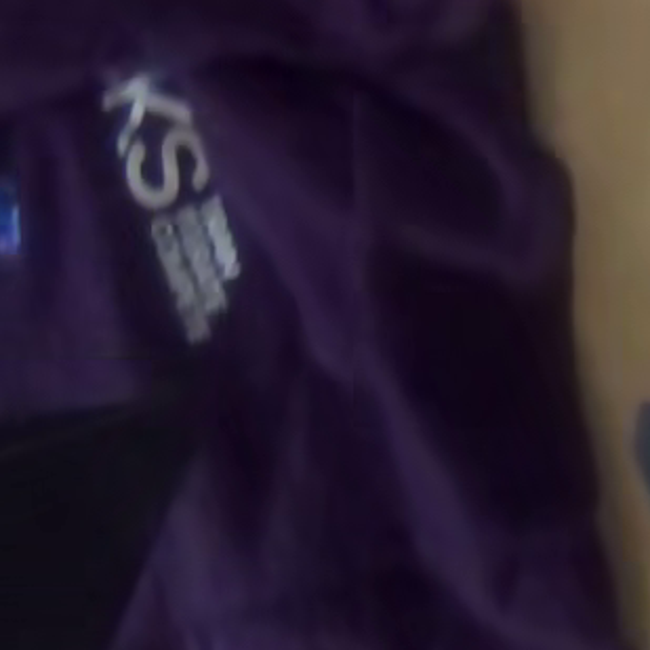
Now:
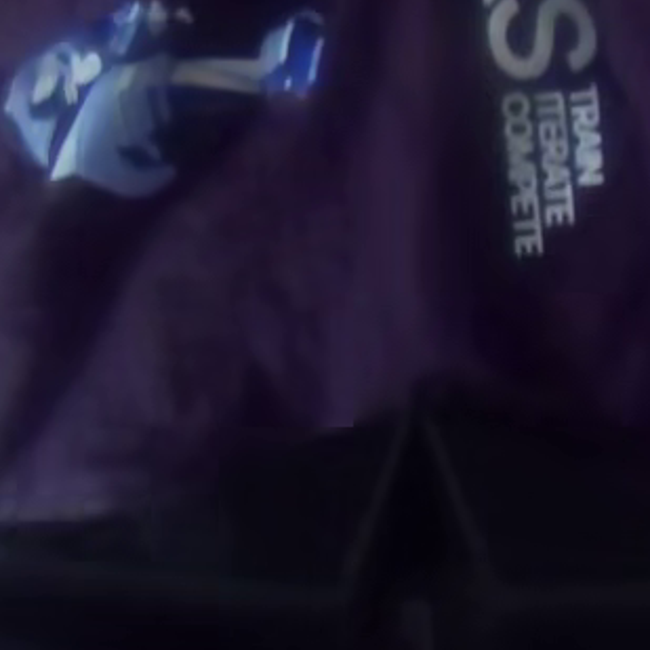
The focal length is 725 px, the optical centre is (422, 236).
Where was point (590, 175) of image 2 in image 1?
[230, 269]
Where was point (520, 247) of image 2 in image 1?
[193, 336]
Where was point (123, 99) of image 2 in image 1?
out of view
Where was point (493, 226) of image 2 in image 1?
[170, 325]
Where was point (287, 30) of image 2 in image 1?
out of view
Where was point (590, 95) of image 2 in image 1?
[214, 206]
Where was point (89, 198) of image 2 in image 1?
out of view
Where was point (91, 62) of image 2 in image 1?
out of view
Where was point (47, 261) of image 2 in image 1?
out of view
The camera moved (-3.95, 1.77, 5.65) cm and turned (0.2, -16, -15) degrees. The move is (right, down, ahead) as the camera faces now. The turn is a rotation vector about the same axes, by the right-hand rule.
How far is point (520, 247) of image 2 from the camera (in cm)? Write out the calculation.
Same point in image 1: (193, 336)
Lens distortion: too large to triangulate
Depth ≈ 18.0 cm
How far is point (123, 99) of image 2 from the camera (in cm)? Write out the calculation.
Same point in image 1: out of view, so can't triangulate
Depth ≈ 20.0 cm
